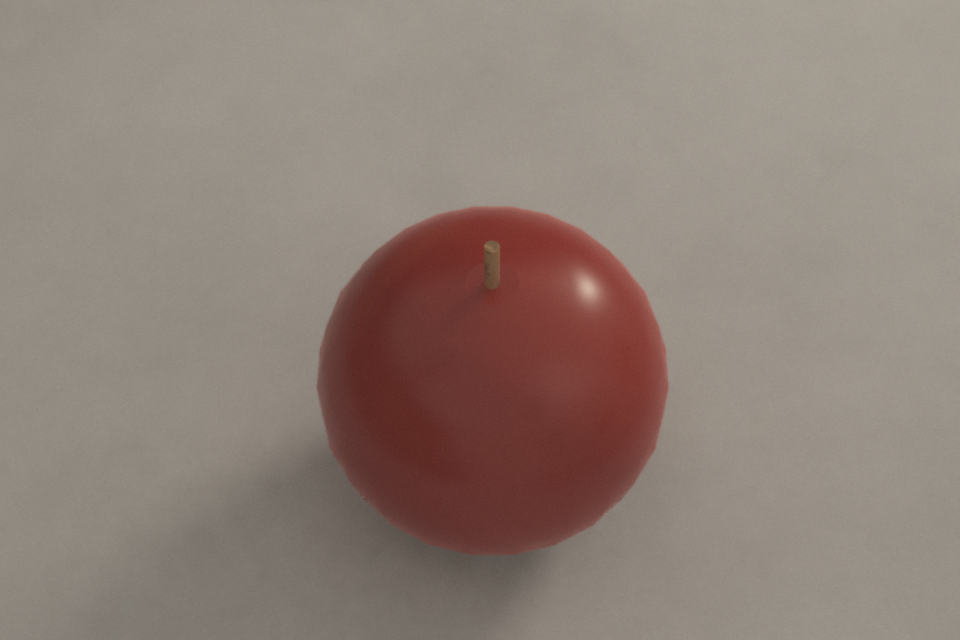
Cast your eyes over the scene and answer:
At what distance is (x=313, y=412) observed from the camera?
0.308 metres

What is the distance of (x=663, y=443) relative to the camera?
0.303 meters

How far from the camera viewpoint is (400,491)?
0.255 meters

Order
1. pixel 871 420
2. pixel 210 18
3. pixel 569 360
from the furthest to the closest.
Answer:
pixel 210 18
pixel 871 420
pixel 569 360

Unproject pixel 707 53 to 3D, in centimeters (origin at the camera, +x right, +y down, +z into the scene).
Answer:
(5.6, -6.6, 36.7)

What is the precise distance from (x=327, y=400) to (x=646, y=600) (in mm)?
73

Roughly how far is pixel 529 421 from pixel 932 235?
0.437ft

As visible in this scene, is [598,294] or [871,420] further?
[871,420]

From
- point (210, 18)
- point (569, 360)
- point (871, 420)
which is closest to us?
point (569, 360)

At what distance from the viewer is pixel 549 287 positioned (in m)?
0.253

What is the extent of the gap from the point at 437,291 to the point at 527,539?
47 mm

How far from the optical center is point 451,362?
0.808 feet

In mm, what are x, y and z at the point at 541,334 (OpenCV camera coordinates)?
(10, 2, 248)

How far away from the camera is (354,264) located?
0.330m

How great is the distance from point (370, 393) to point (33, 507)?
8.6 cm

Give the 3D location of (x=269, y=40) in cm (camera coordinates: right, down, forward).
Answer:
(-5.3, -7.0, 37.1)

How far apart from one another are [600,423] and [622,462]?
0.011 metres

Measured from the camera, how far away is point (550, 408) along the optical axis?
9.69 inches

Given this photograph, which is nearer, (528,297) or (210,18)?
(528,297)

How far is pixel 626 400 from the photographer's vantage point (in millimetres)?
254

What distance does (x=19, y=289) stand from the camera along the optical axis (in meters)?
0.327

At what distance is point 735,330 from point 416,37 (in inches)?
4.51
